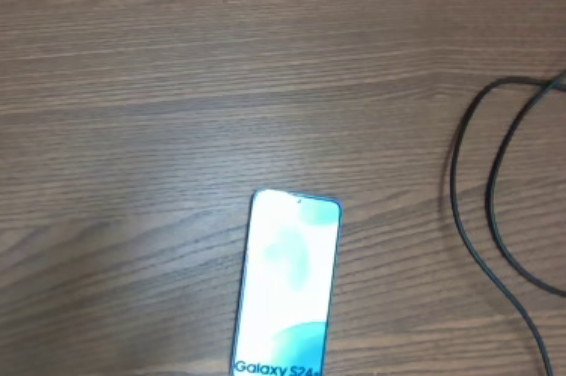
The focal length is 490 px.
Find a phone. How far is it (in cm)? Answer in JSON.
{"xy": [294, 220], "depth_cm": 40.2}
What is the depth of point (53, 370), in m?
0.380
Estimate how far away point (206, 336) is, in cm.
39.8
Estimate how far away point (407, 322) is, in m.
0.423
